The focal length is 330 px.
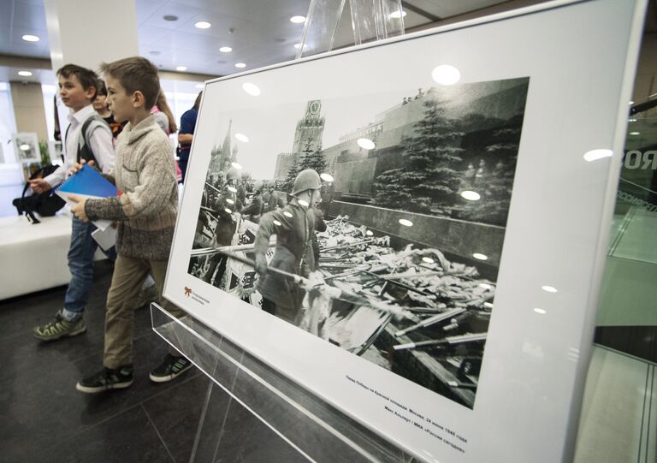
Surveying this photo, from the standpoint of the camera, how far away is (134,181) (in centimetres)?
135

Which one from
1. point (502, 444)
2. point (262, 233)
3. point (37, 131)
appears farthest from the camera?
point (37, 131)

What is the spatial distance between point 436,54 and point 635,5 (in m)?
0.23

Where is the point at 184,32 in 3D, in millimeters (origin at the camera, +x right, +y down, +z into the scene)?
(-2604, -3601, 6016)

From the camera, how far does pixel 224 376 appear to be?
798mm

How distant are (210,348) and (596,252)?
84 centimetres

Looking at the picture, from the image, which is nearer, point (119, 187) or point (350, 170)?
point (350, 170)

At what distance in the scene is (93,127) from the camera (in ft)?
5.68

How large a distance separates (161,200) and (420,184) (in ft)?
3.45

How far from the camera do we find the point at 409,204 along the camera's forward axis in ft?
1.75

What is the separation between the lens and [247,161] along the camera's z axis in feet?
2.62

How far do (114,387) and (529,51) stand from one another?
6.93 ft

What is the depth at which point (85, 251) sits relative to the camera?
2002 mm

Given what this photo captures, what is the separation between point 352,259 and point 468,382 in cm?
26

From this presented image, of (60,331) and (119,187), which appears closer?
(119,187)

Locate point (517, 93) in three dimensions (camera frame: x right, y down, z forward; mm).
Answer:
(253, -184, 445)

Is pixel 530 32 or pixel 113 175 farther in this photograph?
pixel 113 175

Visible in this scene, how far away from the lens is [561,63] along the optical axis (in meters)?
0.42

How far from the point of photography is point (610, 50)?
0.38 metres

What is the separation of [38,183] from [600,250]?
2.67 meters

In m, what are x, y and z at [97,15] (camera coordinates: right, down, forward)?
(-1.98, -1.85, 2.86)

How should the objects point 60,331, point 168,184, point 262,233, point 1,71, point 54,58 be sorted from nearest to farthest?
point 262,233 < point 168,184 < point 60,331 < point 54,58 < point 1,71

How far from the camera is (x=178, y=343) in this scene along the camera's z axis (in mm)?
962
